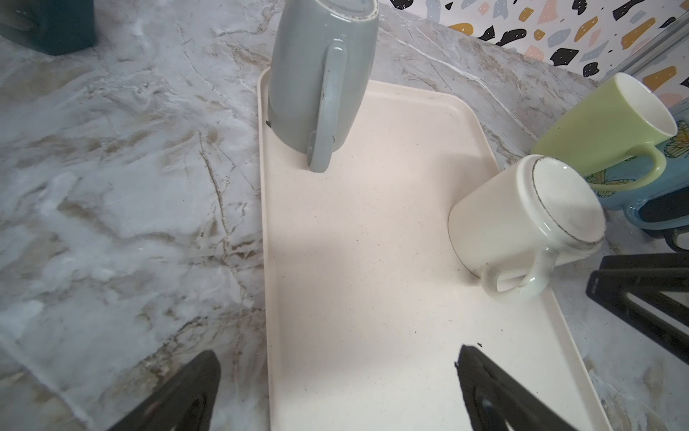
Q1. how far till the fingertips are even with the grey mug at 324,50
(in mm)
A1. 118 millimeters

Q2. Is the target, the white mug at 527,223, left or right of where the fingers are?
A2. right

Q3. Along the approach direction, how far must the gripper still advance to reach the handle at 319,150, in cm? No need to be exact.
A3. 12 centimeters

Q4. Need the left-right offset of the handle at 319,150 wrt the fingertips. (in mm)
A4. left 15 millimeters

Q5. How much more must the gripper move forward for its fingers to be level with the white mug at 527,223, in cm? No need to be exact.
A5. 9 centimeters

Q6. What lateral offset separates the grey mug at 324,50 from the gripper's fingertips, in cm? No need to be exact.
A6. left 1 centimeter

